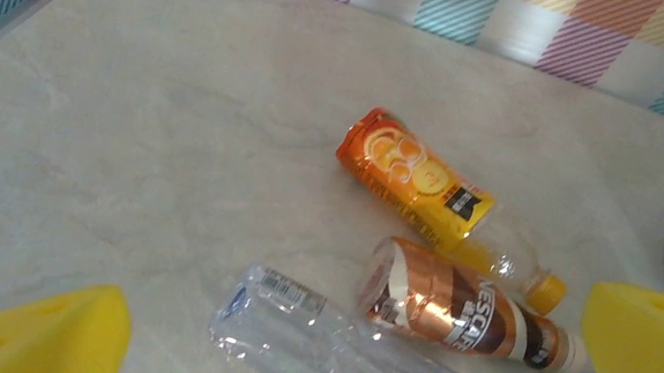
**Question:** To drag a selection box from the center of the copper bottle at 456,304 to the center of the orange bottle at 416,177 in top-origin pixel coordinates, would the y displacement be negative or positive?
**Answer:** Negative.

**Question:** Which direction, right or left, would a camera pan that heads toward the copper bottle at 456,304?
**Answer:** Right.

